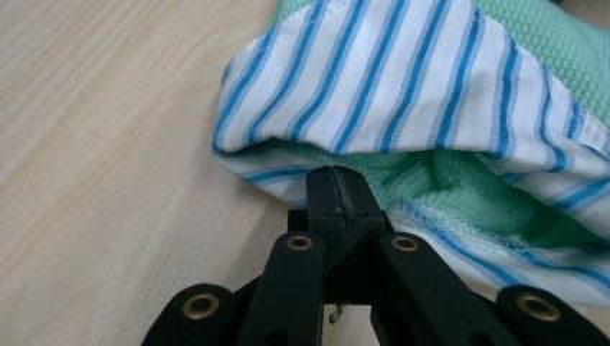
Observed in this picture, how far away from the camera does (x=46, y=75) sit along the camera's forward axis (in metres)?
0.136

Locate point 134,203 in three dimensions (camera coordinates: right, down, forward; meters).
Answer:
(-0.065, 0.012, 0.118)

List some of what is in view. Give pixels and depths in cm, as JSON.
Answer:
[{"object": "cloth", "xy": [403, 94], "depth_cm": 9.7}]

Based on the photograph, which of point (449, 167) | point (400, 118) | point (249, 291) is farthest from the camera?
point (449, 167)

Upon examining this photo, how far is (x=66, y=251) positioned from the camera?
111 millimetres

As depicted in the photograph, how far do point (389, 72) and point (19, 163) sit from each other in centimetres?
14.4

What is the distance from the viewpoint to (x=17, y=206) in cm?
11.6

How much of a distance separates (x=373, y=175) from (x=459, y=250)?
3.5 centimetres

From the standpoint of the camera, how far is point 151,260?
112mm

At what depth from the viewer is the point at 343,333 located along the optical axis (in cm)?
9.3

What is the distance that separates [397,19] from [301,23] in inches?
1.34

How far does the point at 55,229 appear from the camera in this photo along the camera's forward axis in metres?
0.114

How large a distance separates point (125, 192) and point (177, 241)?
0.095ft

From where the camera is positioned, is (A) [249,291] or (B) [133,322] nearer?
(A) [249,291]

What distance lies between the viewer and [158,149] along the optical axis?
0.415 ft

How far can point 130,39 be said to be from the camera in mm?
145

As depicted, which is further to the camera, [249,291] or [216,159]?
[216,159]

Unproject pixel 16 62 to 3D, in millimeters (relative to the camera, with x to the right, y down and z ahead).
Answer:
(-128, -49, 138)
